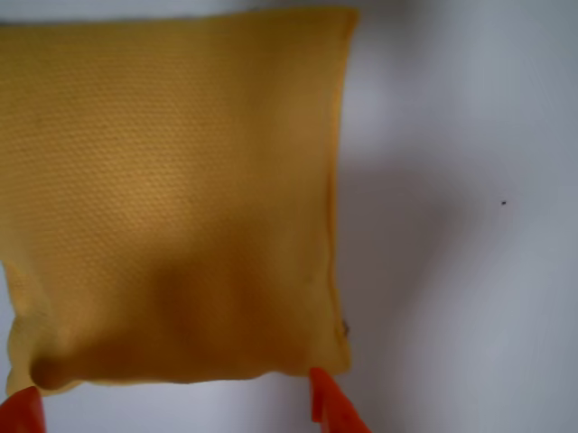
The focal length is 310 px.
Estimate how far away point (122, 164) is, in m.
0.07
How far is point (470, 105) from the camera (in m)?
0.09
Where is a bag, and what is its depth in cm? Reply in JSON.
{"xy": [172, 189], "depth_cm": 7.6}
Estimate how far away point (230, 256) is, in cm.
8.5
